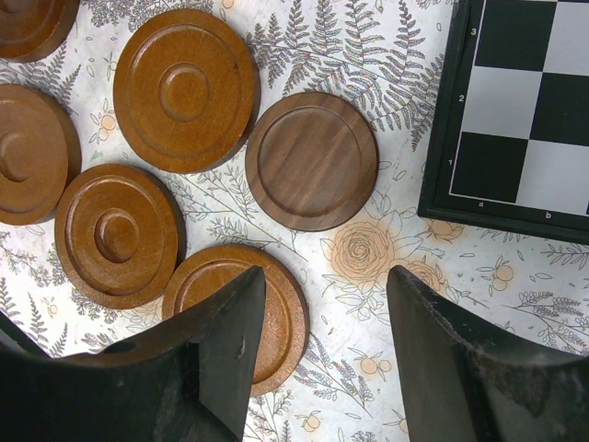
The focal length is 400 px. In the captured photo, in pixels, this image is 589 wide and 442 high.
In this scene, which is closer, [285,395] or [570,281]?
[570,281]

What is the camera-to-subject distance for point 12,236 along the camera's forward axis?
1.152ft

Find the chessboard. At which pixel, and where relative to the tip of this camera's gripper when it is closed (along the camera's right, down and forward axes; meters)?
(578,110), offset (0.137, -0.078, 0.047)

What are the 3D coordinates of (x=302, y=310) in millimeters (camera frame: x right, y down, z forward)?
(6, 60, 265)

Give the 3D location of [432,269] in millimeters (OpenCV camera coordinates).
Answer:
(87, 31, 246)

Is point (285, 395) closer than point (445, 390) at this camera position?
No

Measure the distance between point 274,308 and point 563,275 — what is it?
18.2 centimetres

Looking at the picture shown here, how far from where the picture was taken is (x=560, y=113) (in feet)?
0.650

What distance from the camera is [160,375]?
2.35 inches

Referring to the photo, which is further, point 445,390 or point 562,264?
point 562,264

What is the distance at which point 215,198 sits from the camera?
11.37 inches

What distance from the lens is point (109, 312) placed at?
0.327 m

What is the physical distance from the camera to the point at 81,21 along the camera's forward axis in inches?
12.27

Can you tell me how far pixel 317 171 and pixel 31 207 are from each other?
0.233 metres

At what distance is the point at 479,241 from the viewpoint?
23.5 cm

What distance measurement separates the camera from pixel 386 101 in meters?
0.246

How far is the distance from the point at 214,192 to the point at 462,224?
6.66 inches

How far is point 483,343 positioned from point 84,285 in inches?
12.42
